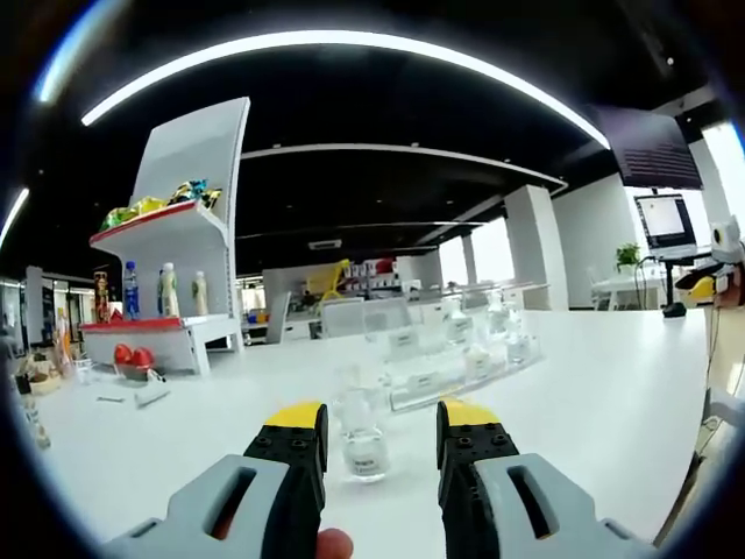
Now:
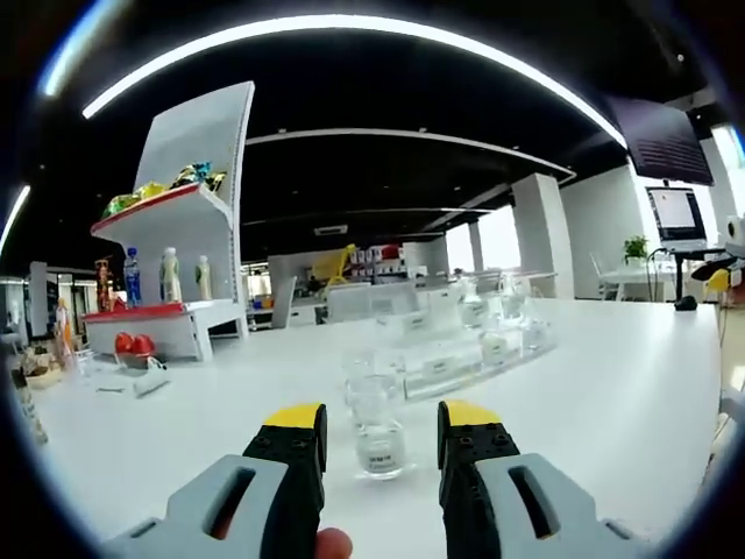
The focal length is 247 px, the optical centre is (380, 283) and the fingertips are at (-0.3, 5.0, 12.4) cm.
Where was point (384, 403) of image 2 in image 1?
[368, 415]
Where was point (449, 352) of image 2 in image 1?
[434, 367]
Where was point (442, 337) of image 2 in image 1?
[428, 352]
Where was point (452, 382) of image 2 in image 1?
[436, 395]
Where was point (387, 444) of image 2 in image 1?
[371, 450]
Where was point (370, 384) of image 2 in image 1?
[355, 396]
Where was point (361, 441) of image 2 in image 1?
[348, 447]
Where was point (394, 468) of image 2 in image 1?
[376, 472]
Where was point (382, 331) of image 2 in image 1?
[370, 347]
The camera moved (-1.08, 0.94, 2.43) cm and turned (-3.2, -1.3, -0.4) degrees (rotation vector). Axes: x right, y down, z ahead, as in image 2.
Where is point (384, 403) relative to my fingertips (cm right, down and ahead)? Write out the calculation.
Match in image 1: (368, 415)
Lens distortion: too large to triangulate
Depth by eye ≈ 17.9 cm
Right of the camera ≈ 0.4 cm
Down from the camera ≈ 9.5 cm
From the fingertips = (right, down, depth) − fingertips = (0.4, 9.5, 17.9) − (-0.3, 5.0, 12.4) = (0.7, 4.5, 5.5) cm
Between the fingers? no
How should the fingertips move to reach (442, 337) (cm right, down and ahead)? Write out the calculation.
Match in image 1: (428, 352)
Lens distortion: small
Without the rotation = (428, 352) rotated by (3.2, 1.3, 0.4) degrees = (433, 338)
Shift in x = 433 − 442 = -9 px, too small to triangulate
Depth by eye ≈ 36.9 cm
Right of the camera ≈ 9.8 cm
Down from the camera ≈ 8.4 cm
From the fingertips = (right, down, depth) − fingertips = (9.8, 8.4, 36.9) − (-0.3, 5.0, 12.4) = (10.1, 3.4, 24.5) cm
Between the fingers? no
